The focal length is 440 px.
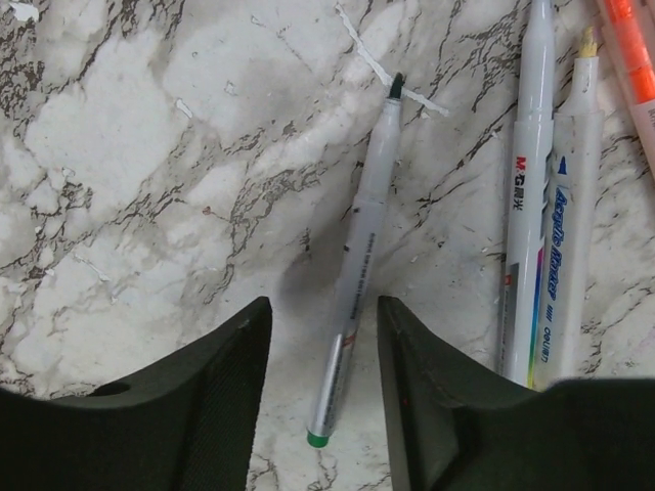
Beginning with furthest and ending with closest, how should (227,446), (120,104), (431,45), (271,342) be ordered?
(271,342) → (120,104) → (431,45) → (227,446)

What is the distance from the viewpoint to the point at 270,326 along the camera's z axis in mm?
156

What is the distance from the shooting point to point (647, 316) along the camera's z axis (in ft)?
0.440

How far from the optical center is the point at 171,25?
0.134m

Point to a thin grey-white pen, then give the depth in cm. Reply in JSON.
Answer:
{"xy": [357, 261], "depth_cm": 14.8}

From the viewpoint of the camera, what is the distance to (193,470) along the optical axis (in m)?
0.079

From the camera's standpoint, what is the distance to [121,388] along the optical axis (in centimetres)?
7.7

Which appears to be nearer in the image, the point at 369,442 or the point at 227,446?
the point at 227,446

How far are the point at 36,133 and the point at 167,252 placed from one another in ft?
0.195

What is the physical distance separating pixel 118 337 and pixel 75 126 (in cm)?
8.3

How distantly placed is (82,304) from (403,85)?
0.148 metres

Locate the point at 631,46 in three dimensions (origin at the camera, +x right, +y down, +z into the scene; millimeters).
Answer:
(75, -49, 106)

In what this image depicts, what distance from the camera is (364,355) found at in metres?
0.161

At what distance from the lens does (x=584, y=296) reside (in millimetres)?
131

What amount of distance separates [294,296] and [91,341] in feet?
0.303

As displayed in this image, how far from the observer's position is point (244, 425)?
11.7 centimetres

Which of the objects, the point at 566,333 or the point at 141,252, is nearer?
the point at 566,333

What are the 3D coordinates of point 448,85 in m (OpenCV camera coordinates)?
(0.034, -0.045, 0.124)
